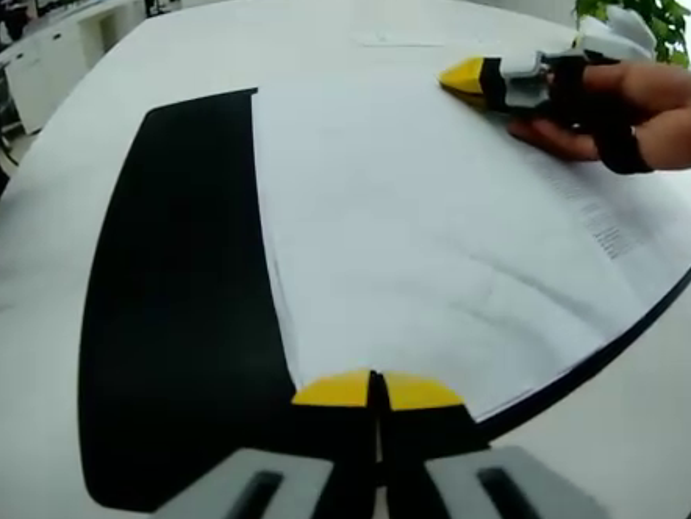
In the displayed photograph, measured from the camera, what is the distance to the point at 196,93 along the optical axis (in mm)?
280

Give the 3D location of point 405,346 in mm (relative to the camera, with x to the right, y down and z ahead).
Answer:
(25, 37, 134)

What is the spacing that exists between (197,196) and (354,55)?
28.1 centimetres

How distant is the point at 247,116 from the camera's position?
0.810ft

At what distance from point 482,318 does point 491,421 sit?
0.157ft

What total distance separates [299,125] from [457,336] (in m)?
0.189

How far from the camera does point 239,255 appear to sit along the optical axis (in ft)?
0.537

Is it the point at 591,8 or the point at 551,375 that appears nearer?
the point at 551,375

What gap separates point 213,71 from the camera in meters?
0.317

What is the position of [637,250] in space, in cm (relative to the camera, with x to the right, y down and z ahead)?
(19.6, 0.1, 15.8)

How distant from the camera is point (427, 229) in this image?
0.172 meters

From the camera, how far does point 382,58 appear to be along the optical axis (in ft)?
1.130

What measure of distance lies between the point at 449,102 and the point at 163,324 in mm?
279

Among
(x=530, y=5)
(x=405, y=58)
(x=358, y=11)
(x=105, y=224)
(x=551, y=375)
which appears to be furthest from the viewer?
(x=530, y=5)

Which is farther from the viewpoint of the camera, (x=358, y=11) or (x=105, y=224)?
(x=358, y=11)

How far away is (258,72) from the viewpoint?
308 millimetres

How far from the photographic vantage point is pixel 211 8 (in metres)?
0.612

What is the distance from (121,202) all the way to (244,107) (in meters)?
0.137

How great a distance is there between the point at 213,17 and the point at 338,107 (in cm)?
55.0

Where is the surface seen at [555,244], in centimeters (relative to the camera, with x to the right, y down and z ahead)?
(12.1, -0.6, 16.3)

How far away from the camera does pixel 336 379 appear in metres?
0.108

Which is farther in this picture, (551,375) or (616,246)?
(616,246)

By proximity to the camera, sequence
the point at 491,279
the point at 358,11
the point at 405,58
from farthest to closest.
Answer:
the point at 358,11, the point at 405,58, the point at 491,279
